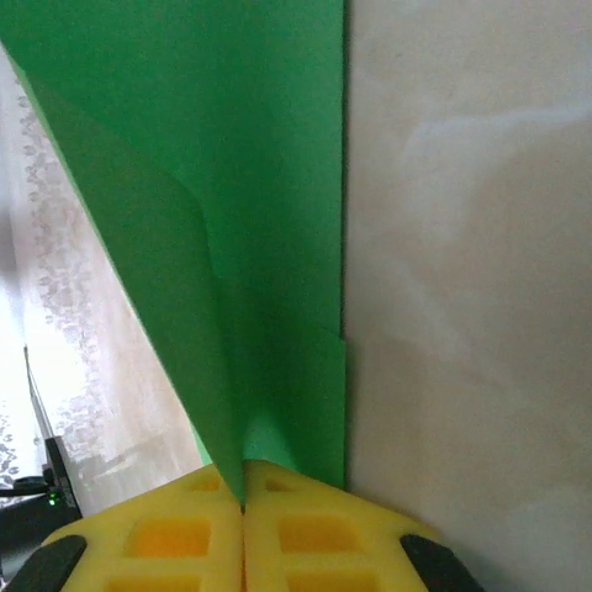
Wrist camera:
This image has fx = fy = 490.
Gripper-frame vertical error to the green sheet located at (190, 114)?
65 mm up.
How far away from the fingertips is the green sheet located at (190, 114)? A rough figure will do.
69 mm.
